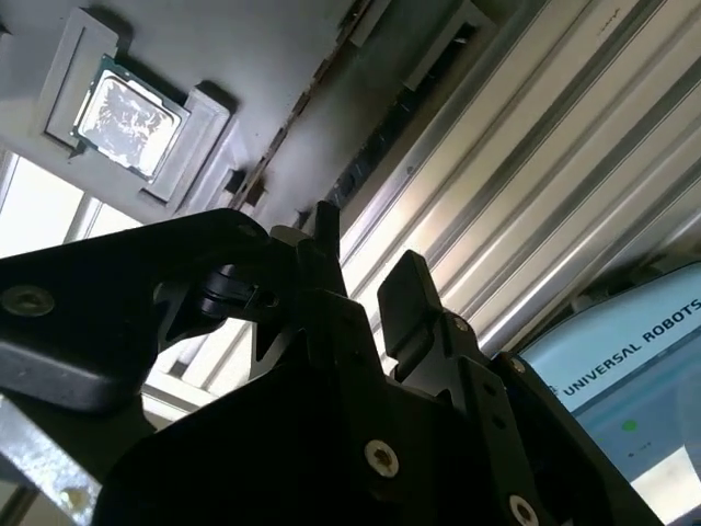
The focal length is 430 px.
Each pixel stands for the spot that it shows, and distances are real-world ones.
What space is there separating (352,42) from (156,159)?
0.10 m

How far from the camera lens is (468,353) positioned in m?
0.11

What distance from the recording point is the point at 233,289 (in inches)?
3.92

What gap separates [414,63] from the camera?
0.562 ft

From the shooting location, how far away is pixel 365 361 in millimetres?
80

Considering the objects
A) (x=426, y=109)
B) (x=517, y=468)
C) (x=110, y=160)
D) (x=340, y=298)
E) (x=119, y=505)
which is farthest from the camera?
(x=110, y=160)

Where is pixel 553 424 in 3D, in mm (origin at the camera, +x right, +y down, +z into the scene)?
(44, 35, 93)

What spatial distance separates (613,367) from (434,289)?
0.16 meters

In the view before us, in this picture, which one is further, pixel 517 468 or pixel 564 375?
pixel 564 375

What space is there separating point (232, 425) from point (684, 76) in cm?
23.8

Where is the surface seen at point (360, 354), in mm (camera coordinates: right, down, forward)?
(2, 17, 81)

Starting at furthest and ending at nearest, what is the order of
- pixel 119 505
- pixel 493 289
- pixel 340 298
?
pixel 493 289, pixel 340 298, pixel 119 505

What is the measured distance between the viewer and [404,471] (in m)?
0.06

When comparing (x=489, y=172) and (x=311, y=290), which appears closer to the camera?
(x=311, y=290)

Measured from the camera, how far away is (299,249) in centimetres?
11.4

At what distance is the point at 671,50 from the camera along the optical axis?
188 millimetres

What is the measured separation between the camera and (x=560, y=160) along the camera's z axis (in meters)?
0.21

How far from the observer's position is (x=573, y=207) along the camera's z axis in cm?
22.1

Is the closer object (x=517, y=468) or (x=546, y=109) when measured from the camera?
(x=517, y=468)

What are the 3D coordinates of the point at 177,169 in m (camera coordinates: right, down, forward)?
(-0.075, -0.041, 0.190)

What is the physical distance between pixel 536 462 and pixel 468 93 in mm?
158

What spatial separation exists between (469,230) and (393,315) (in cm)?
10.8

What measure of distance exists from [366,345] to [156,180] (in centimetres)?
14.8
